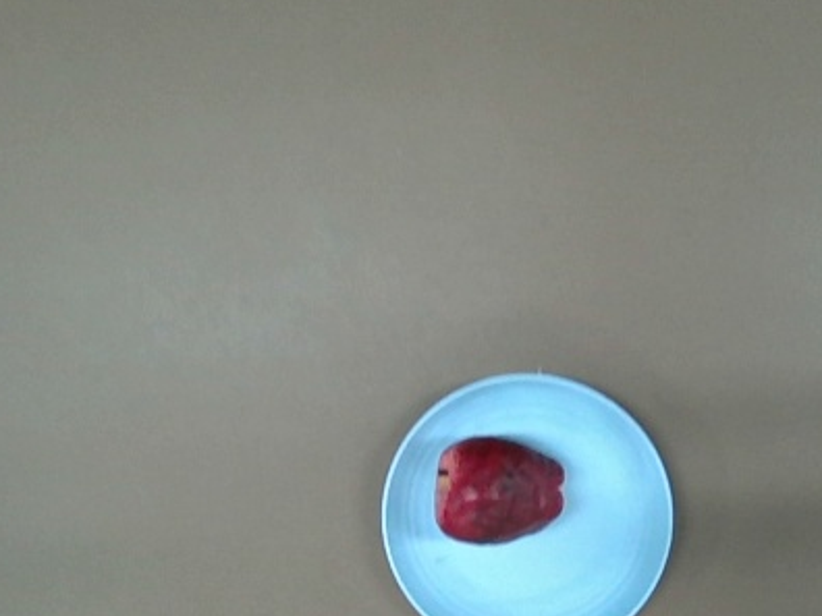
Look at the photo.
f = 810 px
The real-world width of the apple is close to 8 centimetres.
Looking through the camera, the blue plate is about 57 centimetres away.
